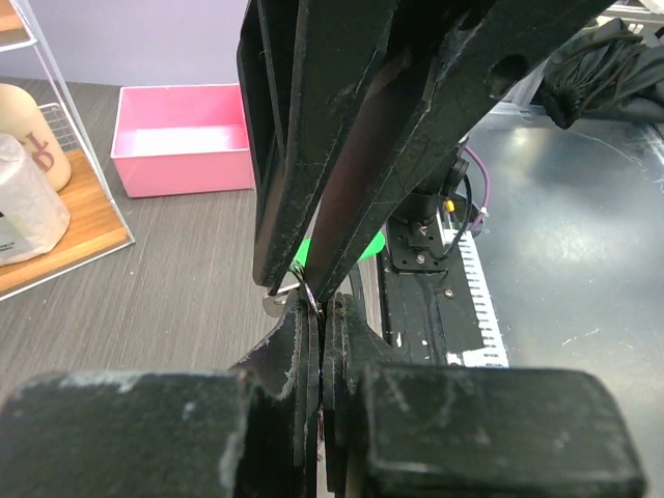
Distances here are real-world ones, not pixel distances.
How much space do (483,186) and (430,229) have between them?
145mm

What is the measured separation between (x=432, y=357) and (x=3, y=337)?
44.6 centimetres

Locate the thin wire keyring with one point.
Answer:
(308, 296)

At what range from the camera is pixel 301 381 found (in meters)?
0.07

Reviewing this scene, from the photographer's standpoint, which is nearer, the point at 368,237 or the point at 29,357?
the point at 368,237

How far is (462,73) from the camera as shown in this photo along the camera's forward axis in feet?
0.27

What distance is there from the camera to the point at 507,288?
50.8 centimetres

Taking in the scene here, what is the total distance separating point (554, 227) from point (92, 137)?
2.258 feet

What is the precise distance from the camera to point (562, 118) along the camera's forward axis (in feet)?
2.19

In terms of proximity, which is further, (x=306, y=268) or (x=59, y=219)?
(x=59, y=219)

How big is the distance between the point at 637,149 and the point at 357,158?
81.7cm

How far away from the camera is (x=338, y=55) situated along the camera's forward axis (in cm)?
7.8

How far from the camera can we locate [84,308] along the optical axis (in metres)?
0.44

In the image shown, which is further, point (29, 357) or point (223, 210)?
point (223, 210)

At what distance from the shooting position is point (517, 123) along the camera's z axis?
0.72 m

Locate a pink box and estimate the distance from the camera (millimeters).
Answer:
[182,139], 609 millimeters

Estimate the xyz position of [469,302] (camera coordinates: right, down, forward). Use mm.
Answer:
(164, 62, 489)

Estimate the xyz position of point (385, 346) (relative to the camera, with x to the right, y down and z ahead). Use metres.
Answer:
(0.012, 0.022, 0.094)

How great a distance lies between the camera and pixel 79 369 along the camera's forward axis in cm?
39.9
